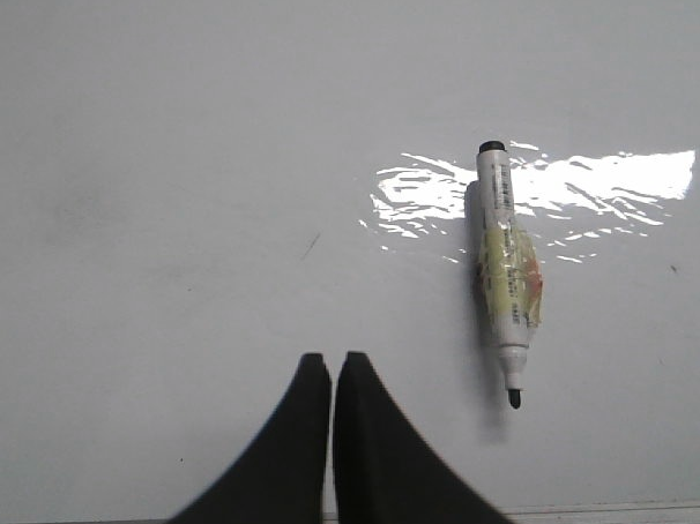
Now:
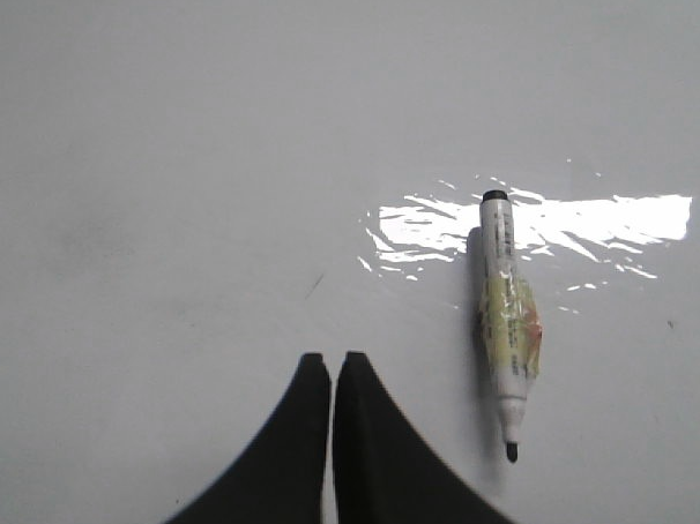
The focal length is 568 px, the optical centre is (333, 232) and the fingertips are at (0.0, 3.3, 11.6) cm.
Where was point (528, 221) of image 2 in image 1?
[528, 173]
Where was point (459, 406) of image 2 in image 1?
[460, 357]
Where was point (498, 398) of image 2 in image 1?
[499, 347]
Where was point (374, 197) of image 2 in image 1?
[370, 156]
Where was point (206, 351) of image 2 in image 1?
[204, 314]
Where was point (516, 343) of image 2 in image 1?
[516, 292]
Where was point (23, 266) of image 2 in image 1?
[16, 237]
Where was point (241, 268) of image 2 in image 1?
[237, 231]
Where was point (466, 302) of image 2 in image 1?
[465, 256]
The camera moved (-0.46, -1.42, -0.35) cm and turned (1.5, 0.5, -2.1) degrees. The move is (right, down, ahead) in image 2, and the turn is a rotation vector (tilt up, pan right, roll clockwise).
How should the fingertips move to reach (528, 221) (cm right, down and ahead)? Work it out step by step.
In image 1: (528, 173)
Lens distortion: small
Without the rotation = (528, 173) rotated by (-1.5, -0.5, 2.1) degrees = (524, 195)
Disparity in y = 195 - 221 = -26 px
Pixels from centre = 195 - 232 = -37 px
Depth = (focal length * move down - pixels from centre * move ahead) / disparity = (568 * (-1.42) - (-37) * (-0.35)) / (-26) = (-806.56 - 12.95) / (-26) = -819.51 / (-26) = 31.5 cm
Right of the camera = (x - centre x) * depth / focal length = (528 - 333) * 31.5 / 568 = 10.8 cm
Down from the camera = (y - centre y) * depth / focal length = (221 - 232) * 31.5 / 568 = -0.6 cm
Offset = (right, down, depth) - fingertips = (10.8, -0.6, 31.5) - (0.0, 3.3, 11.6) = (10.8, -3.9, 19.9) cm
If I closed now, would that point be between the fingertips? no
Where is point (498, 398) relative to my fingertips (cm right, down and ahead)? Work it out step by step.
In image 1: (499, 347)
Lens distortion: small
Without the rotation = (499, 347) rotated by (-1.5, -0.5, 2.1) degrees = (490, 368)
Disparity in y = 368 - 398 = -30 px
Pixels from centre = 368 - 232 = 136 px
Depth = (focal length * move down - pixels from centre * move ahead) / disparity = (568 * (-1.42) - 136 * (-0.35)) / (-30) = (-806.56 - (-47.6)) / (-30) = -758.96 / (-30) = 25.3 cm
Right of the camera = (x - centre x) * depth / focal length = (498 - 333) * 25.3 / 568 = 7.3 cm
Down from the camera = (y - centre y) * depth / focal length = (398 - 232) * 25.3 / 568 = 7.4 cm
Offset = (right, down, depth) - fingertips = (7.3, 7.4, 25.3) - (0.0, 3.3, 11.6) = (7.3, 4.1, 13.7) cm
If I closed now, would that point be between the fingertips? no
